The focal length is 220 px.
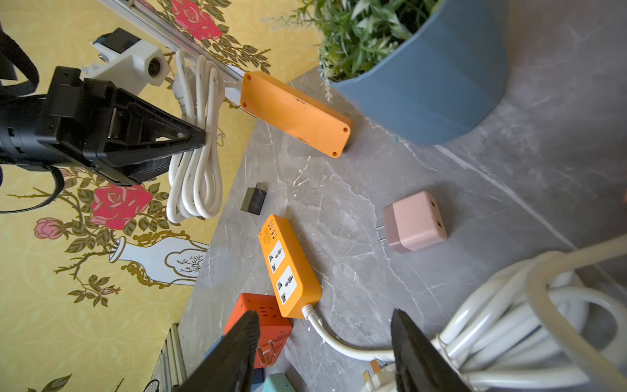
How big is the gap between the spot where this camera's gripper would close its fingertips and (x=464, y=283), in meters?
0.138

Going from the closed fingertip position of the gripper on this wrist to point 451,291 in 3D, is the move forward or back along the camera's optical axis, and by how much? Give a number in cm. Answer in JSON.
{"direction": "forward", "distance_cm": 8.2}

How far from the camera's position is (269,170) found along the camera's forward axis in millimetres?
507

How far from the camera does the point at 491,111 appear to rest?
0.199 metres

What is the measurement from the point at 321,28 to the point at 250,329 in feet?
0.602

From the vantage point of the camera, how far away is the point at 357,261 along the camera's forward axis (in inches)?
9.89

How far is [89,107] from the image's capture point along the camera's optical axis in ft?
0.548

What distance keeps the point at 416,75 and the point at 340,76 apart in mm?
58

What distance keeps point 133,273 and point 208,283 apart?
221mm

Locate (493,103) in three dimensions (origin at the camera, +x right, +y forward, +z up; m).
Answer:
(0.149, 0.189, 0.075)

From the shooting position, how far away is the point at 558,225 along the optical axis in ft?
0.479

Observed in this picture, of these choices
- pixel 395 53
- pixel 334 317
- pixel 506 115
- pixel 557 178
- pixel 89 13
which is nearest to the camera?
pixel 395 53

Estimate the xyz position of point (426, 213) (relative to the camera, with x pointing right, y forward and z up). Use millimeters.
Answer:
(91, 186, -13)

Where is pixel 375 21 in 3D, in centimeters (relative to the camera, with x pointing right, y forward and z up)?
(3.5, 13.8, 10.3)

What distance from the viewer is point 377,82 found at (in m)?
0.150

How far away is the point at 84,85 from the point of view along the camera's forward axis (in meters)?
0.163

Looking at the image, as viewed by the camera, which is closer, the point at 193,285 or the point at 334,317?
the point at 334,317

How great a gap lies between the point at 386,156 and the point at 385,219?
0.295 ft

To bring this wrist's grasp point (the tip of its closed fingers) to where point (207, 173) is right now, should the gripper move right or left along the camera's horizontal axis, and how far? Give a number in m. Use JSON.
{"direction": "left", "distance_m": 0.117}

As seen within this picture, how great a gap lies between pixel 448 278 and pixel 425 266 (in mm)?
20

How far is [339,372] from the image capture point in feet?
0.735

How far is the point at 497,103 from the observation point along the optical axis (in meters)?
0.192

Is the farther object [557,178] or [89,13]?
[89,13]

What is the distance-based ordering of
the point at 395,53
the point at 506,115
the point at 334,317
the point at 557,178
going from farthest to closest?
the point at 334,317
the point at 506,115
the point at 557,178
the point at 395,53

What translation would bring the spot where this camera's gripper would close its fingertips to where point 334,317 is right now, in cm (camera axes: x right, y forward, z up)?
(1.7, 15.5, -7.7)

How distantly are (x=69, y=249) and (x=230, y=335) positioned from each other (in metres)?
0.708

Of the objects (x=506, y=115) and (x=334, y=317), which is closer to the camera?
(x=506, y=115)
